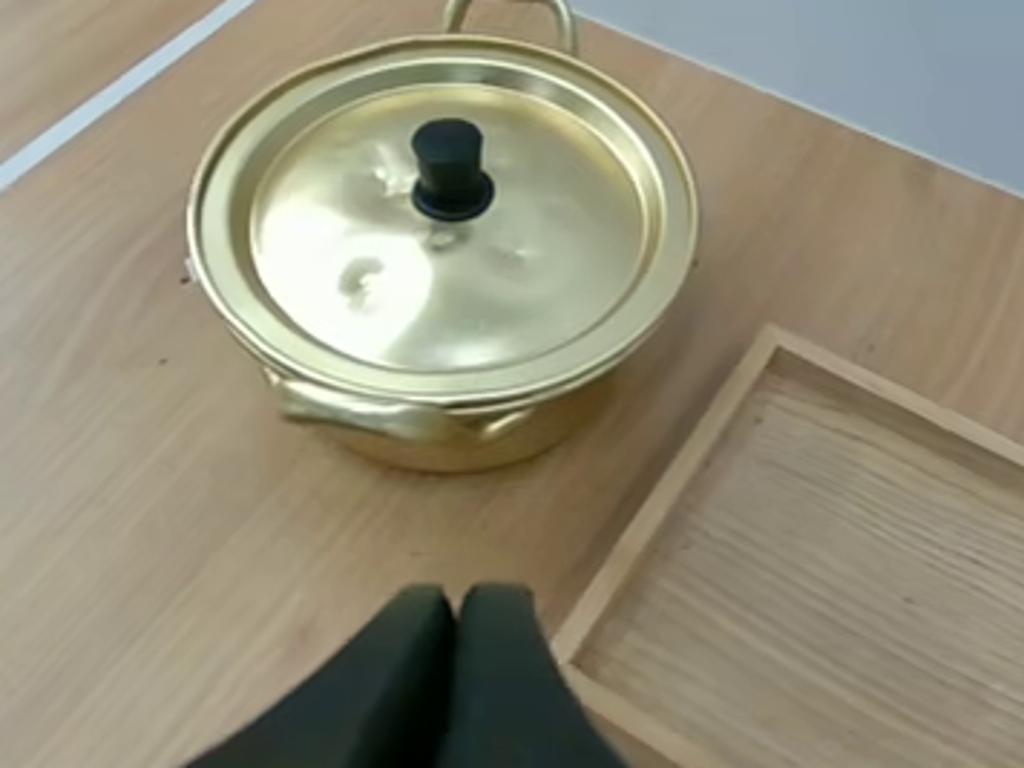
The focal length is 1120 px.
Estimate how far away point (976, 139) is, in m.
0.495
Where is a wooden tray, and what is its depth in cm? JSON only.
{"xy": [921, 657], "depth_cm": 35.6}
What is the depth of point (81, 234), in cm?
46.1
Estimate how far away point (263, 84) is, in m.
0.526
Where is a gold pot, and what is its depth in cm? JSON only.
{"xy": [444, 225], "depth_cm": 36.8}
